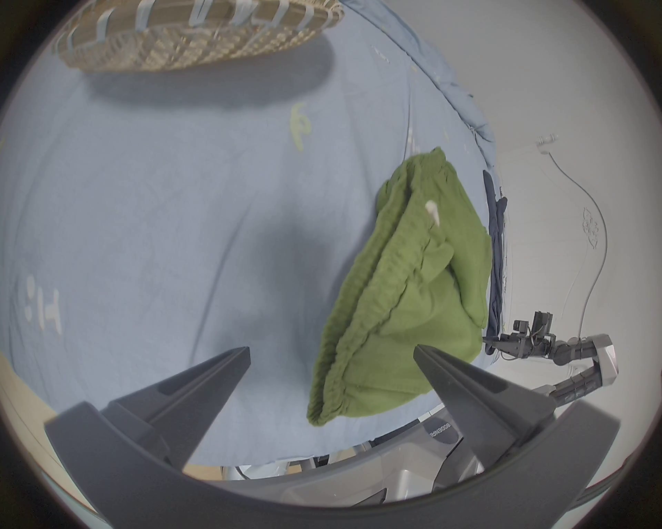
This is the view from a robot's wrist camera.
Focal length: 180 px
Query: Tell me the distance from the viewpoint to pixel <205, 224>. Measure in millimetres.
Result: around 90 millimetres
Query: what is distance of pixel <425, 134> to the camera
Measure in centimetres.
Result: around 25.3 centimetres
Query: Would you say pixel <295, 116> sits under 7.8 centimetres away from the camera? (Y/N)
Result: N
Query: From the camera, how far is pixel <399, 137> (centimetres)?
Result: around 20.0 centimetres
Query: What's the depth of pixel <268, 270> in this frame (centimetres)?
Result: around 11.1 centimetres
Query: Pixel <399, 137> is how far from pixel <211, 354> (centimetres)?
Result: around 30.0 centimetres
